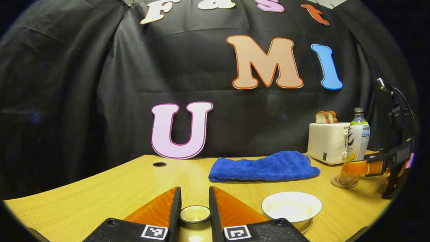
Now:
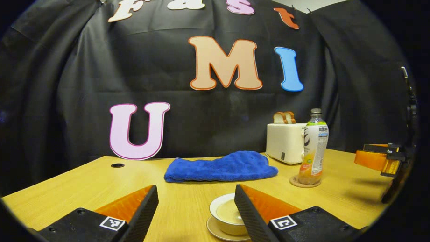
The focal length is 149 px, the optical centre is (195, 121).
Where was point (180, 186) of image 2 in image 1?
[225, 185]
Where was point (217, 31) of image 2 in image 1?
[253, 29]
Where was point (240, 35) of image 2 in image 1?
[276, 33]
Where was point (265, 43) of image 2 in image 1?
[302, 40]
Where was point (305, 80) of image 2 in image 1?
[343, 77]
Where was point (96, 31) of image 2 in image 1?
[130, 33]
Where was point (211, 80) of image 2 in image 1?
[253, 79]
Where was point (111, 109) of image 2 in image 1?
[153, 109]
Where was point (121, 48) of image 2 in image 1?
[158, 49]
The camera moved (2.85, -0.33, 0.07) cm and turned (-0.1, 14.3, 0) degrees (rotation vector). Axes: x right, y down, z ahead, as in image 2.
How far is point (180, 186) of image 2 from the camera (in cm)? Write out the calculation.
Match in image 1: (225, 185)
Lens distortion: too large to triangulate
Estimated depth ≈ 35.9 cm
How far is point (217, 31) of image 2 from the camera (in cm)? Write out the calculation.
Match in image 1: (253, 29)
Lens distortion: too large to triangulate
Estimated depth ≈ 68.1 cm
